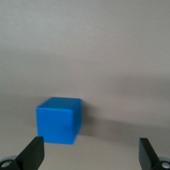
I want to know how far the blue block seen at (58, 120) is from the camera.
[A] 9.9 cm
[B] 21.5 cm
Answer: B
What's the depth to pixel (120, 1)?
[A] 22.0 cm
[B] 10.3 cm
[C] 46.9 cm
[D] 100.0 cm
Answer: A
What's the depth to pixel (149, 157)?
[A] 3.9 cm
[B] 6.6 cm
[C] 2.3 cm
[D] 11.2 cm
Answer: D
What's the z-distance of pixel (117, 18) from the camera?
[A] 31.7 cm
[B] 22.5 cm
Answer: B
